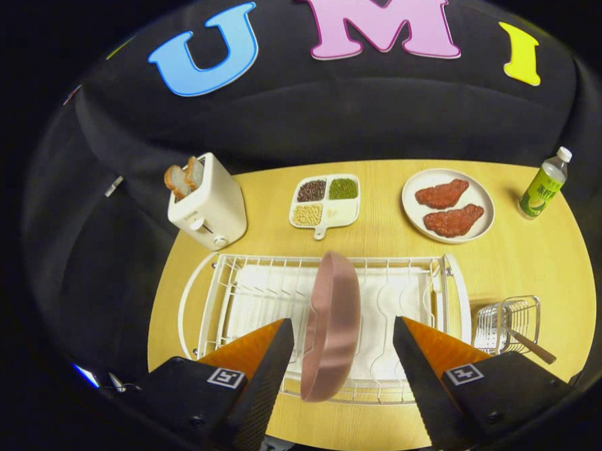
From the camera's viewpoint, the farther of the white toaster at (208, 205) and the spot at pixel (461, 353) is the white toaster at (208, 205).
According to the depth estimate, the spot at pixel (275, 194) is 57.3 cm from the camera.
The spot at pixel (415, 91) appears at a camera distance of 37.8 cm.
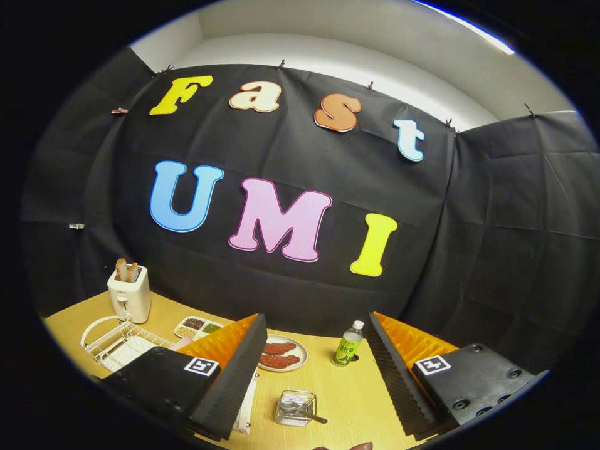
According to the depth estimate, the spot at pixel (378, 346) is 9.6 cm from the camera.
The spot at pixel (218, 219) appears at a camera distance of 75.1 cm.
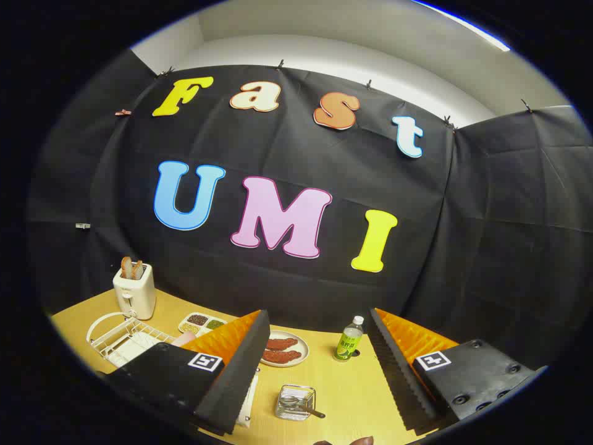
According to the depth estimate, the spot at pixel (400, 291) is 80.4 cm from the camera.
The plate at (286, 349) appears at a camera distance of 53.9 cm.
